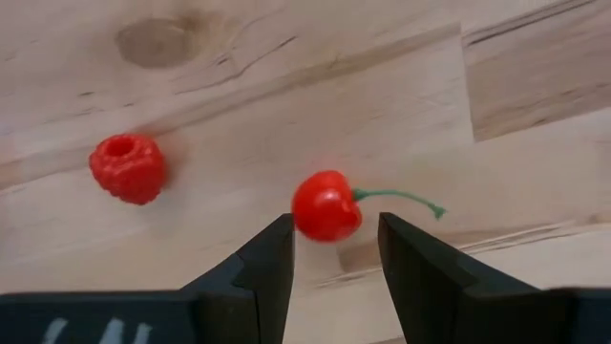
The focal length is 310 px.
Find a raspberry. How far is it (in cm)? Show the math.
Location: (128, 167)
Edge pixels: (110, 193), (151, 137)
Apparent span = √((151 − 110)² + (193 − 137)²) = 69 px
True span ≈ 2.3 cm
Depth = focal length × true span / apparent span = 310 × 2.3 / 69 = 10.3 cm
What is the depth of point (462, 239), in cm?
13.2
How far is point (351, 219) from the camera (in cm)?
11.6
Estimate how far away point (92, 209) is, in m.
0.130
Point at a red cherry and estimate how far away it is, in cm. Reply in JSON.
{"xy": [326, 206], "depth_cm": 11.4}
